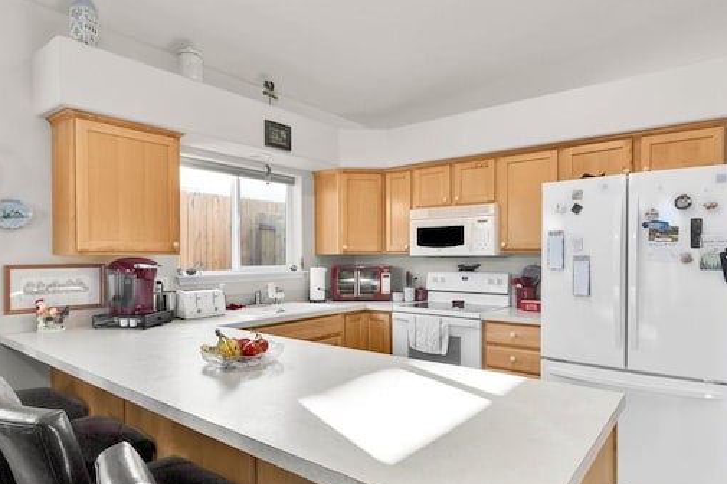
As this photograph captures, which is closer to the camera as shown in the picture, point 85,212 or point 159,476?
point 159,476

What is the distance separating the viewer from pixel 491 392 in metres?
1.35

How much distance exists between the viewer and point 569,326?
2.62 metres

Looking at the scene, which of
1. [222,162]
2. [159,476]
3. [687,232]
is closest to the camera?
[159,476]

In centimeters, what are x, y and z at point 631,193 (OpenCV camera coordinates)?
(145, -26, 246)

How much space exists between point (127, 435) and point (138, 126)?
1.83 meters

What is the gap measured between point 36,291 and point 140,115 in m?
1.14

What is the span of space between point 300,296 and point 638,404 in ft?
9.04

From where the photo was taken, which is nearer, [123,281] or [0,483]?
[0,483]

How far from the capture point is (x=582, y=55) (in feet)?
10.2

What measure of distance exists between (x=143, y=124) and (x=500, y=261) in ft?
9.38

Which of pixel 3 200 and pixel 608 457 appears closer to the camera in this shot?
pixel 608 457

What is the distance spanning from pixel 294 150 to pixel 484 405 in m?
2.82

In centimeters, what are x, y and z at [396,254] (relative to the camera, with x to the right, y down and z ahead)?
(32, 12, 432)

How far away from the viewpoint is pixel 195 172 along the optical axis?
3528 mm

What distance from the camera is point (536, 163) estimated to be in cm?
339

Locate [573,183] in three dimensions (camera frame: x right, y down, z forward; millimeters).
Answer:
(1229, -338, 2665)

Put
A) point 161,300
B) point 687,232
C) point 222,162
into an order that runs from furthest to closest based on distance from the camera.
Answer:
point 222,162, point 161,300, point 687,232

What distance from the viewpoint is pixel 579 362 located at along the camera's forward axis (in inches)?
102

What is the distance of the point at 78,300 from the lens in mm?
2686

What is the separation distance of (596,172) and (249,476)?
114 inches

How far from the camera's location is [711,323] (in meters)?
2.21

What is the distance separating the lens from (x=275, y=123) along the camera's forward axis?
3468 mm
